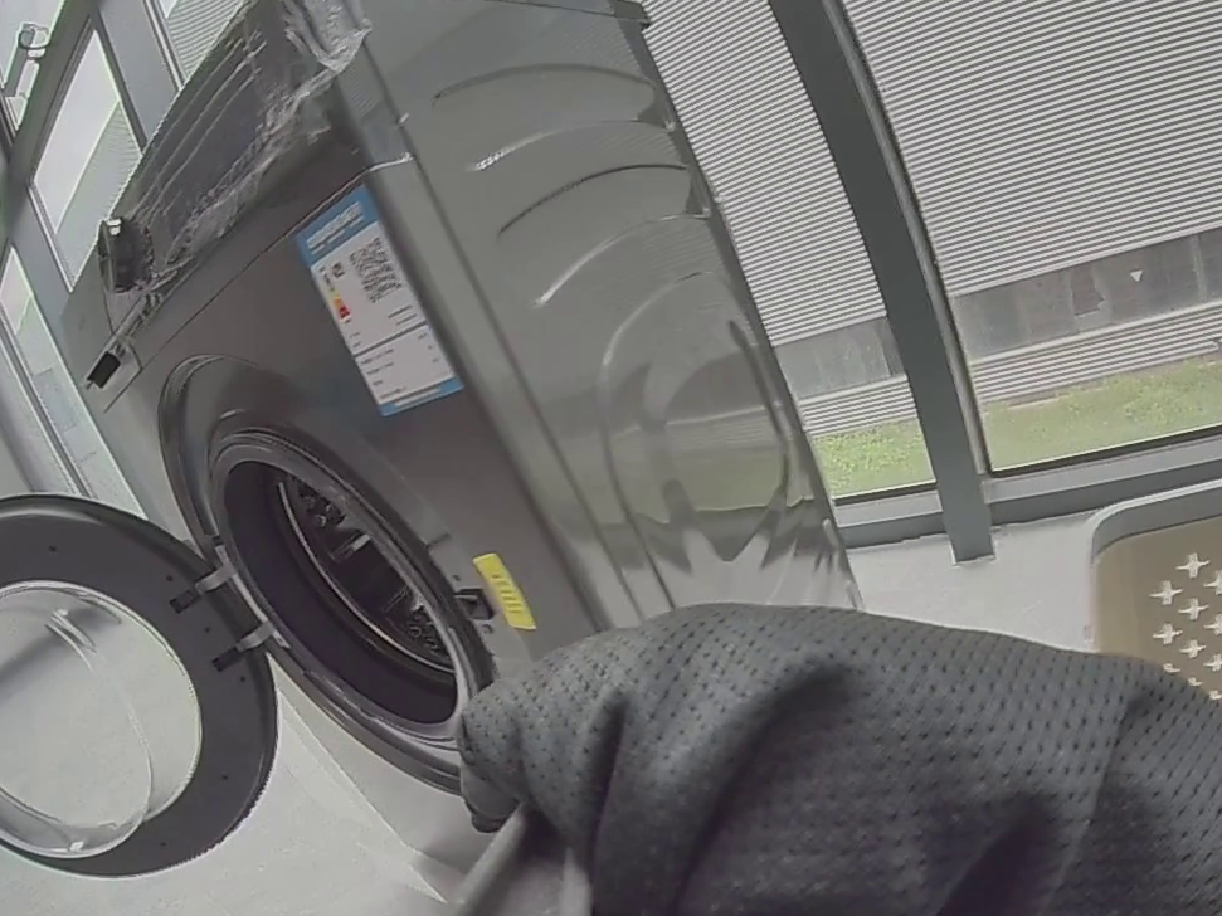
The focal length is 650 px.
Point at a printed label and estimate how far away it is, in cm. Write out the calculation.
Position in the image: (365, 290)
Edge pixels: (327, 208), (421, 404)
Size in the image = sqrt((421 - 327)**2 + (404 - 208)**2) = 217 px
True size ~ 11.0 cm
Depth = focal length * true size / size in the image = 650 * 11.0 / 217 = 32.9 cm
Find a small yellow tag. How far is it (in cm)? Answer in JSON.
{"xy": [491, 565], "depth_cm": 36.0}
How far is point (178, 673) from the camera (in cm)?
57.3
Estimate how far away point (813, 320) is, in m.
1.00
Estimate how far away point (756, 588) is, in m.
0.50
